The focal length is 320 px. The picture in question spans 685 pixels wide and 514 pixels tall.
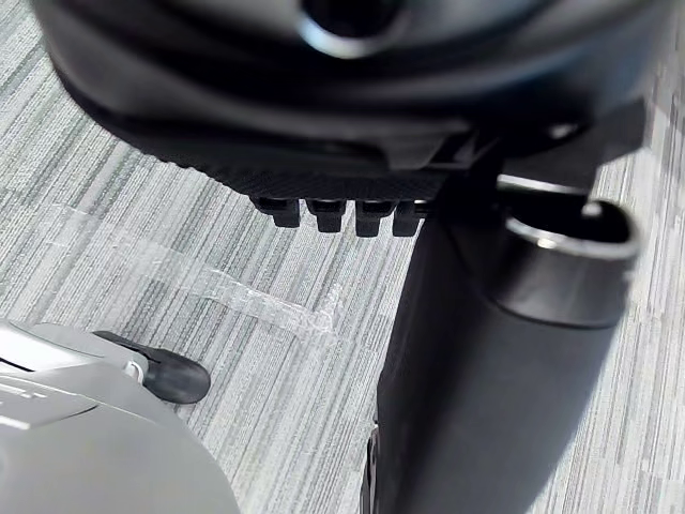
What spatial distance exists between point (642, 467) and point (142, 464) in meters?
1.27

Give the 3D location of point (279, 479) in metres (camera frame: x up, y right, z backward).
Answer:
(-0.371, -0.135, -0.569)

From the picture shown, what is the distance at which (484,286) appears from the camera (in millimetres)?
40

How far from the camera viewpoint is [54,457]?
12.0 centimetres

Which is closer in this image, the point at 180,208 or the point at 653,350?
the point at 180,208

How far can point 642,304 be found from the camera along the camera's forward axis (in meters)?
0.98

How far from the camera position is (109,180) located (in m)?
0.53

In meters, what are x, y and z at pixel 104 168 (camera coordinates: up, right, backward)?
(0.172, -0.418, -0.530)

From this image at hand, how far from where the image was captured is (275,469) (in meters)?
0.57

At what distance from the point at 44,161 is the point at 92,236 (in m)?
0.14

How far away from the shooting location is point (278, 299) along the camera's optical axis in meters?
0.60

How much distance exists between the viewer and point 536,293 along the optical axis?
38 mm

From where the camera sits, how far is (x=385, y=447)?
0.06 m

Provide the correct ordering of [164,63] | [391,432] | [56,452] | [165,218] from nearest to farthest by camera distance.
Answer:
[164,63]
[391,432]
[56,452]
[165,218]

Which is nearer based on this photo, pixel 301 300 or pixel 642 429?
pixel 301 300

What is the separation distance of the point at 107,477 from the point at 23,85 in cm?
70.0

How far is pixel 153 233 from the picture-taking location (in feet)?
1.78

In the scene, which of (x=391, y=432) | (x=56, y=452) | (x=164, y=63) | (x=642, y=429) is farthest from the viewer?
(x=642, y=429)

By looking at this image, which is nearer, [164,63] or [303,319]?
[164,63]

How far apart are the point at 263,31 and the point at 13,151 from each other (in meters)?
0.71

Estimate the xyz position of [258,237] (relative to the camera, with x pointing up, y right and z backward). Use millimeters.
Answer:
(66, -183, -601)

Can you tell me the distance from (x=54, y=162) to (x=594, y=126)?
711 millimetres

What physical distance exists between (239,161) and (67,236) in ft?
2.07
